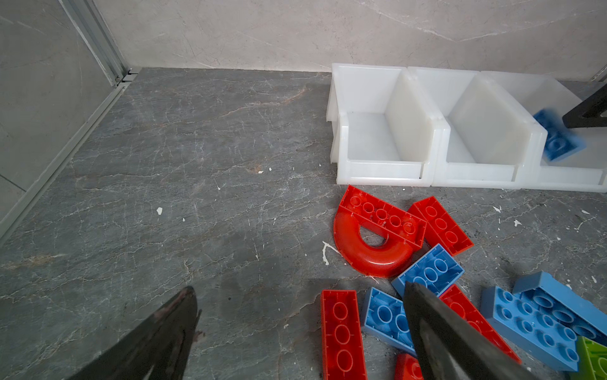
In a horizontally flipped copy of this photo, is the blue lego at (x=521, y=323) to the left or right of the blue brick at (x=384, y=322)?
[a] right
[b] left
[b]
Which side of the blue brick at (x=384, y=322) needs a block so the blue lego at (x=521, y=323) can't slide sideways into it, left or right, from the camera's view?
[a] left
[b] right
[b]
